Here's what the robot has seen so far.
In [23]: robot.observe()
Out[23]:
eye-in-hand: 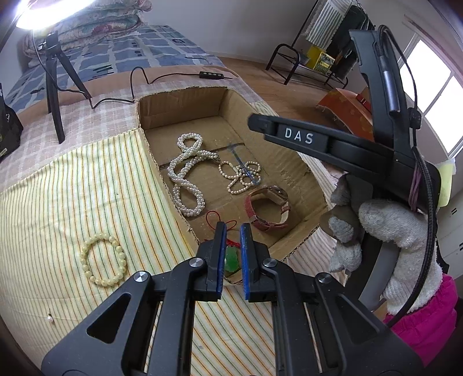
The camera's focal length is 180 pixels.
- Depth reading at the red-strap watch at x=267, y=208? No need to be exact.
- 24 cm
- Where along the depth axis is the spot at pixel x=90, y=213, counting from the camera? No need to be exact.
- 16 cm
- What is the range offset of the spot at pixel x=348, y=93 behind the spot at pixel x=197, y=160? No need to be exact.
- 103 cm
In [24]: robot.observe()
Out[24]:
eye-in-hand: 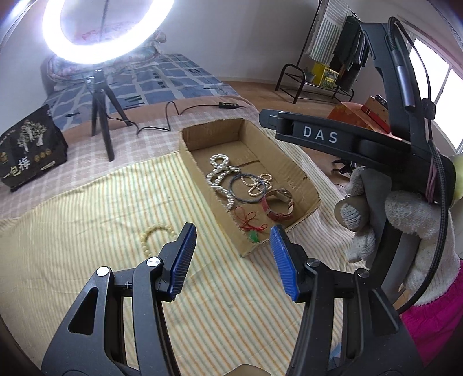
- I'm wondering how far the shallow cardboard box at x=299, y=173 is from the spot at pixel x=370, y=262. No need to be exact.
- 24 cm
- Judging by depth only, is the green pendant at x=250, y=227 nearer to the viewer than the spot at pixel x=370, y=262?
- no
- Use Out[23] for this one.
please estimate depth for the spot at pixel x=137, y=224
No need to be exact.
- 18 cm
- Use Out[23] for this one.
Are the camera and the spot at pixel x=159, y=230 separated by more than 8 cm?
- yes
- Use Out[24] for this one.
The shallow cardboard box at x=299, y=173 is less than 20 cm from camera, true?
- no
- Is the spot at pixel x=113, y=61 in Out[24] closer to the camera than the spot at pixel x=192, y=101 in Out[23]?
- no
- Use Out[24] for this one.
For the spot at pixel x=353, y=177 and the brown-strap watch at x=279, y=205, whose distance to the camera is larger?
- the brown-strap watch at x=279, y=205
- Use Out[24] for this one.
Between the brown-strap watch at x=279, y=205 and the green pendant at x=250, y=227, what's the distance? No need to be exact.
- 8 cm
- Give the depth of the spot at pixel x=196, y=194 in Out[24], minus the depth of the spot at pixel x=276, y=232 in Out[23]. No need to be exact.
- 9 cm
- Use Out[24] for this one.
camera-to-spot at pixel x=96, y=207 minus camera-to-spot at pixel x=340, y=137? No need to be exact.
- 17 cm
